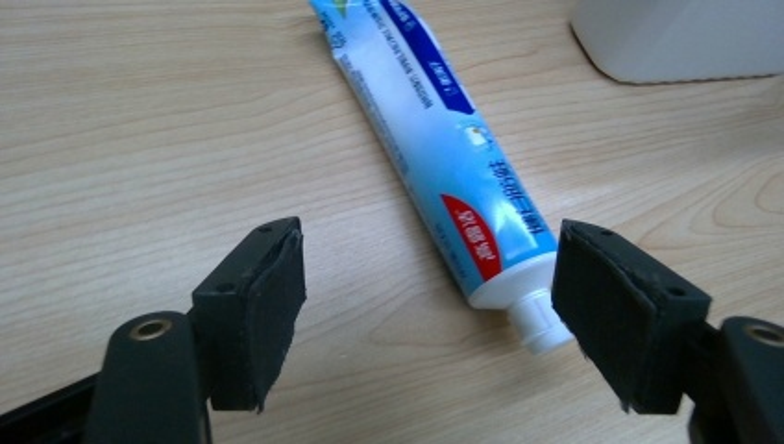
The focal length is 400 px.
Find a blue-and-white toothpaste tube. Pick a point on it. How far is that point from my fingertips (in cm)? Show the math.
Where the fingertips would meet: at (426, 249), depth ≈ 11.4 cm
Blue-and-white toothpaste tube: at (489, 228), depth ≈ 13.6 cm
Forward = object depth − fingertip depth = 13.6 − 11.4 = 2.2 cm
Right of the fingertips ≈ 2.3 cm
Down from the fingertips ≈ -0.5 cm
Distance = √(forward² + right² + down²) = √(2.2² + 2.3² + (-0.5)²) = 3.2 cm
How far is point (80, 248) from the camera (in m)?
0.152
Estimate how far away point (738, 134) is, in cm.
22.5
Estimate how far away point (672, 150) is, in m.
0.212
